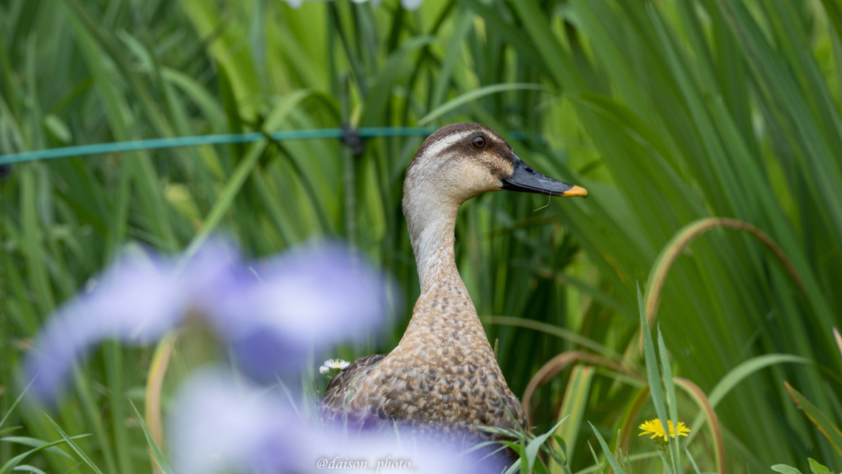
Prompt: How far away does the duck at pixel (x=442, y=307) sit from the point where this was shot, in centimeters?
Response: Approximately 91.9 centimeters

